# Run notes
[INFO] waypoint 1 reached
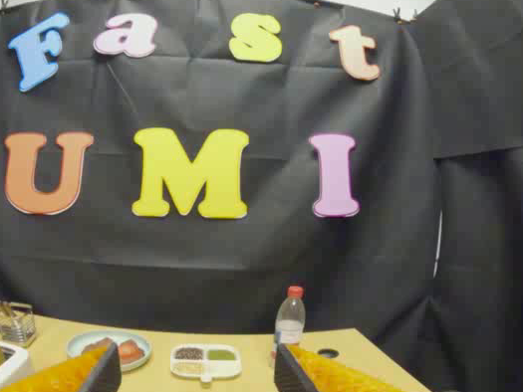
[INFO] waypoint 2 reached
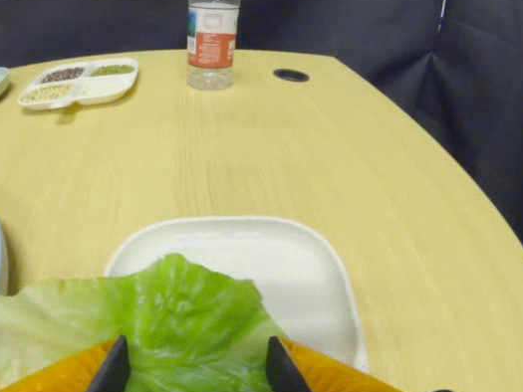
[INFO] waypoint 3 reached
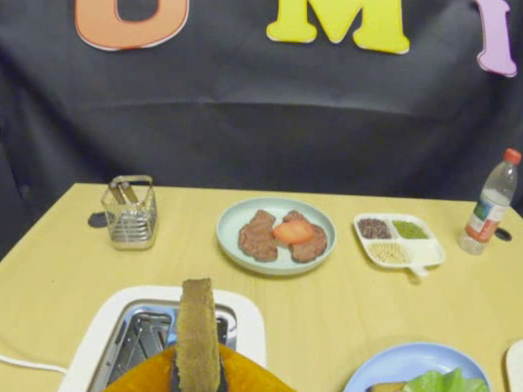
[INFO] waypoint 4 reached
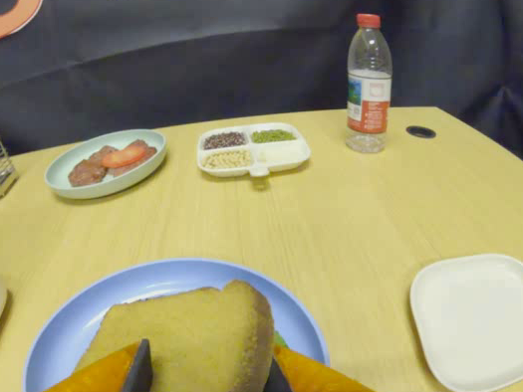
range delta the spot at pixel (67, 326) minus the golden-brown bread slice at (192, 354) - 0.078 m.
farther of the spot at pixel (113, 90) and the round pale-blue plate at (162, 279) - The spot at pixel (113, 90).
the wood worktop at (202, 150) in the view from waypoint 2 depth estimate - 0.298 m.
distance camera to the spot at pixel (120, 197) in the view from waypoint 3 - 0.470 m.
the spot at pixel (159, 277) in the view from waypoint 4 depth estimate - 0.246 m.
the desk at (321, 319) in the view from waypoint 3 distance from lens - 0.388 m.
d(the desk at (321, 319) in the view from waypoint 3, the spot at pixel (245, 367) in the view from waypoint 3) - 0.309 m.
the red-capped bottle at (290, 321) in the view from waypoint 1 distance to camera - 0.646 m.
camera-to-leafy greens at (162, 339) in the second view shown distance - 0.128 m.
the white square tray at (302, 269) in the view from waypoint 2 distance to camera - 0.203 m.
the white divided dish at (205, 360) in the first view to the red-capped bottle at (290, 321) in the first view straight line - 0.217 m.
